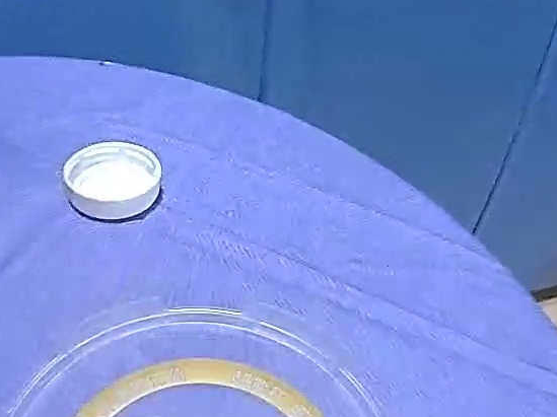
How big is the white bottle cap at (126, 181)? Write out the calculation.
Actual size: about 4.0 cm
Opposite edges: (63, 181), (161, 181)
Size in pixels = 161 - 63 = 98 px
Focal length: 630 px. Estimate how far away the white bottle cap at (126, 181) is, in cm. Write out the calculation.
Distance from the camera = focal length * actual size / size in pixels = 630 * 4.0 / 98 = 25.7 cm
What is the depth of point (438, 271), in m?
0.237
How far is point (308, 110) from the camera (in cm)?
52.5
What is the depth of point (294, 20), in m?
0.449
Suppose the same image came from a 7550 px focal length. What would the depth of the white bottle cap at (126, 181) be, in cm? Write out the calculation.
Distance from the camera = focal length * actual size / size in pixels = 7550 * 4.0 / 98 = 308.2 cm
